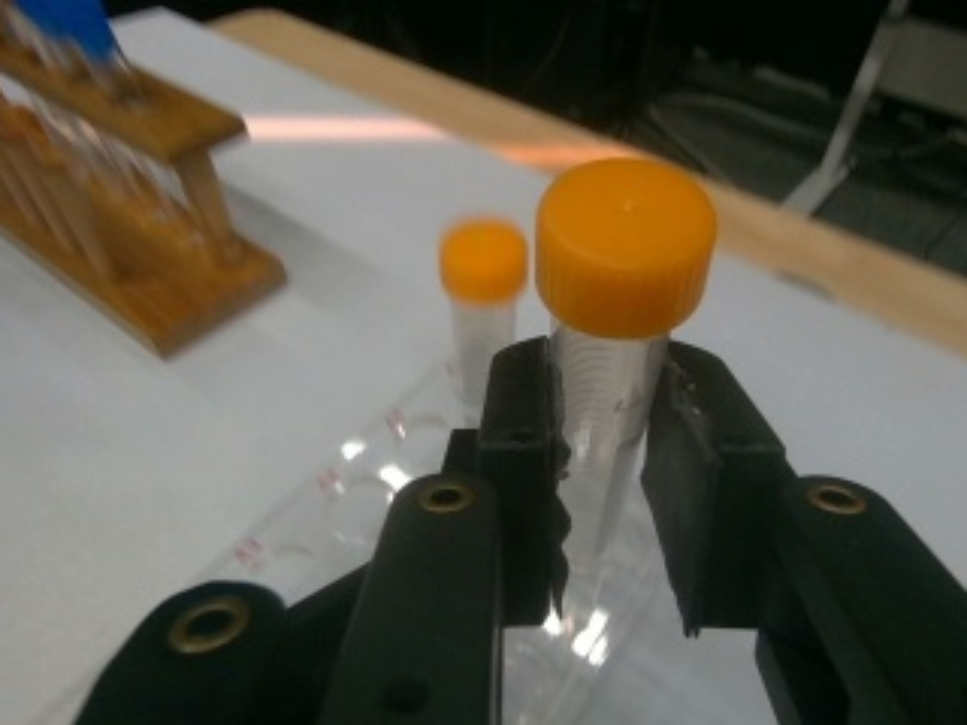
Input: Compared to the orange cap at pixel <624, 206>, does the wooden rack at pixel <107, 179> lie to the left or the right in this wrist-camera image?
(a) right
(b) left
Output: b
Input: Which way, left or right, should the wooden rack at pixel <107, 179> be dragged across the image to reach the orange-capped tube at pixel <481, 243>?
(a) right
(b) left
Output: a
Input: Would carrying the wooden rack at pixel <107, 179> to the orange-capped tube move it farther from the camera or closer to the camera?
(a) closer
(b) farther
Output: a
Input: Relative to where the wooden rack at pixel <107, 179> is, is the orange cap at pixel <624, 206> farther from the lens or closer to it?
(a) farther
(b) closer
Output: b
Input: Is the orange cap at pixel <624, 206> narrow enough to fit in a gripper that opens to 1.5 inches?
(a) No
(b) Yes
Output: b
